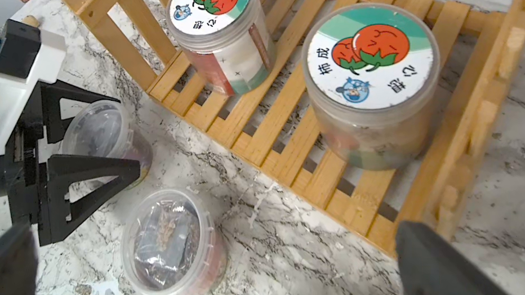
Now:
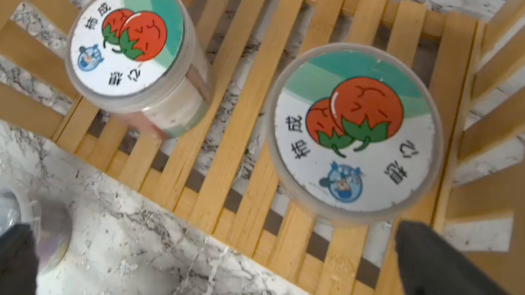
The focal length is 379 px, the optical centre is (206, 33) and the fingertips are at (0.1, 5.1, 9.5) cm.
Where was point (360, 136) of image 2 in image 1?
[372, 62]
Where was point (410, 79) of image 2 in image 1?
[419, 25]
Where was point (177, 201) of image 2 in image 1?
[235, 140]
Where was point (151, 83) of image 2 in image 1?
[222, 27]
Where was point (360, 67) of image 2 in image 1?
[379, 18]
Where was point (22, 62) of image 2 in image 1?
[135, 21]
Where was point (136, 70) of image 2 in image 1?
[213, 19]
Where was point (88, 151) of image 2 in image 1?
[171, 101]
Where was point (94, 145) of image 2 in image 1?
[176, 97]
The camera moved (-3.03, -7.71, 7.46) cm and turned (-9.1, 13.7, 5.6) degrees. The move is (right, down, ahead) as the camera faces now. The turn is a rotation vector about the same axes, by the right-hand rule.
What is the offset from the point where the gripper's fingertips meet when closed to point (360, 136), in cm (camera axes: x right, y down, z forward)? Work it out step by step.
In image 1: (372, 62)
Lens distortion: small
Without the rotation = (372, 62) rotated by (9.1, -13.7, -5.6) degrees = (272, -9)
Shift in y = -9 - 136 = -145 px
Pixels from centre = -9 - 33 = -42 px
Depth = (focal length * move down - pixels from centre * move ahead) / shift = (379 * (-7.71) - (-42) * 7.46) / (-145) = (-2922.09 - (-313.32)) / (-145) = -2608.77 / (-145) = 18.0 cm
Right of the camera ≈ 7.3 cm
Down from the camera ≈ 4.6 cm
From the fingertips = (right, down, depth) - fingertips = (7.3, 4.6, 18.0) - (0.1, 5.1, 9.5) = (7.2, -0.5, 8.5) cm
Between the fingers? no
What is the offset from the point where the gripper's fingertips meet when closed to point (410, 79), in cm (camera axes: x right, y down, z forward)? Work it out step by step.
In image 1: (419, 25)
Lens distortion: small
Without the rotation = (419, 25) rotated by (9.1, -13.7, -5.6) degrees = (310, -48)
Shift in y = -48 - 79 = -127 px
Pixels from centre = -48 - 33 = -81 px
Depth = (focal length * move down - pixels from centre * move ahead) / shift = (379 * (-7.71) - (-81) * 7.46) / (-127) = (-2922.09 - (-604.26)) / (-127) = -2317.83 / (-127) = 18.3 cm
Right of the camera ≈ 9.8 cm
Down from the camera ≈ 2.0 cm
From the fingertips = (right, down, depth) - fingertips = (9.8, 2.0, 18.3) - (0.1, 5.1, 9.5) = (9.7, -3.1, 8.8) cm
Between the fingers? no
